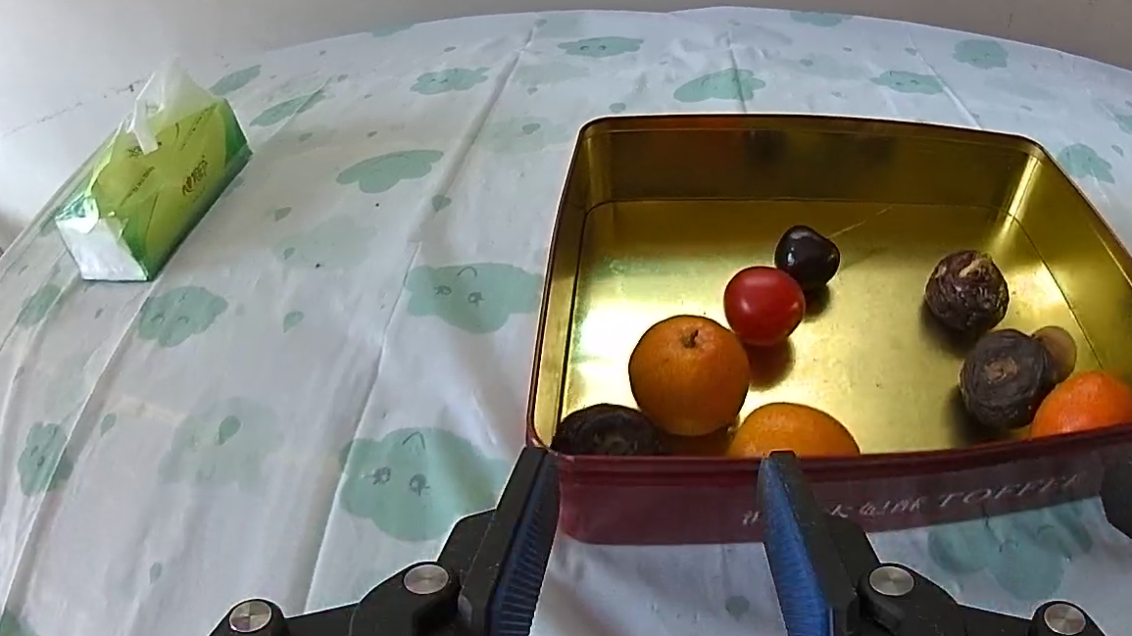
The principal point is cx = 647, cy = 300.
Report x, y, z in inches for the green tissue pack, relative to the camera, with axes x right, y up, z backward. (-12.2, 4.1, -11.5)
